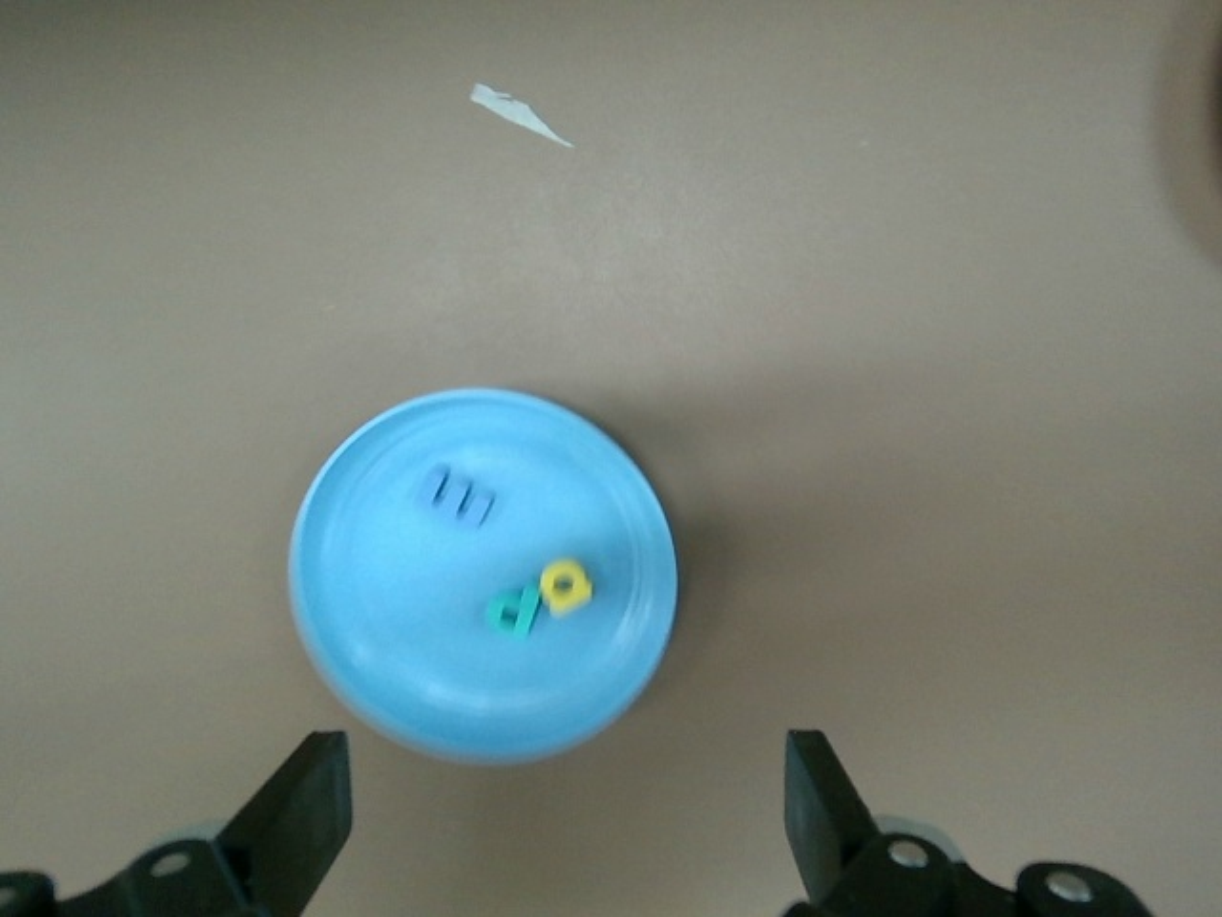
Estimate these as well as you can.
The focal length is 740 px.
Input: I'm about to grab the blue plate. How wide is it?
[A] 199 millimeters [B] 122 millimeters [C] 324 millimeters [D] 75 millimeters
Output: A
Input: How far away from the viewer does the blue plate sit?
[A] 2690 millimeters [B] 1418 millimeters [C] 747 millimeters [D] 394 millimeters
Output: D
